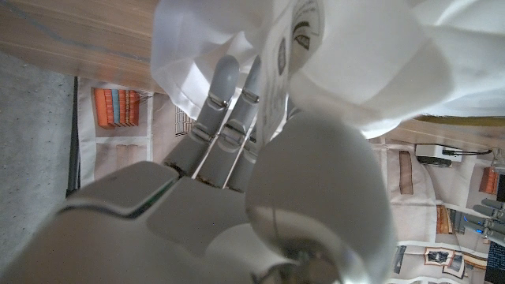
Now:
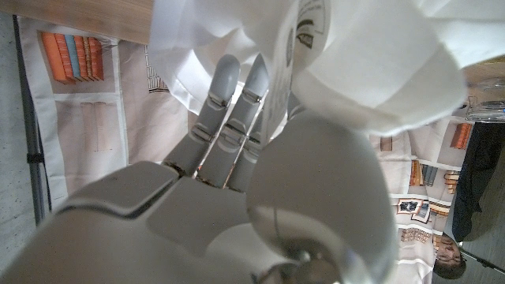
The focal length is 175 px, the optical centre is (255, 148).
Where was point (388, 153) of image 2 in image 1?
[409, 197]
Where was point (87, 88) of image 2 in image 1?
[124, 133]
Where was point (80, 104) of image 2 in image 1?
[116, 146]
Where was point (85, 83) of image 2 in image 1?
[122, 128]
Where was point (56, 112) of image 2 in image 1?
[95, 153]
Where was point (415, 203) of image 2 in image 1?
[445, 254]
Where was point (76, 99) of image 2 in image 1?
[114, 141]
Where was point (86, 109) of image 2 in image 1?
[120, 150]
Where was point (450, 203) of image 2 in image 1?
[487, 255]
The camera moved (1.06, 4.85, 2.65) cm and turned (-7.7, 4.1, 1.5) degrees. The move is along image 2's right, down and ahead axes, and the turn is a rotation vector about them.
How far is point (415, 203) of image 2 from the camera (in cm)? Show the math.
Same point in image 1: (445, 254)
Lens distortion: small, but non-square pixels can throw off triangulation
Depth by eye ≈ 81.4 cm
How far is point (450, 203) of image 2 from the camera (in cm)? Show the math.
Same point in image 1: (487, 255)
Lens distortion: small, but non-square pixels can throw off triangulation
Depth by eye ≈ 84.4 cm
